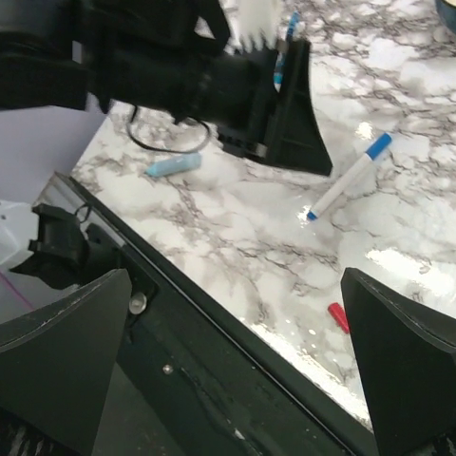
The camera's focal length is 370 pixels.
**Question:** Left or right: which direction should I push the blue cap at (383,142) to widen its gap from the photo's centre line?
**Answer:** right

**Question:** Gripper's leading side when heading for the blue cap at (383,142), camera view: left or right?
**Answer:** right

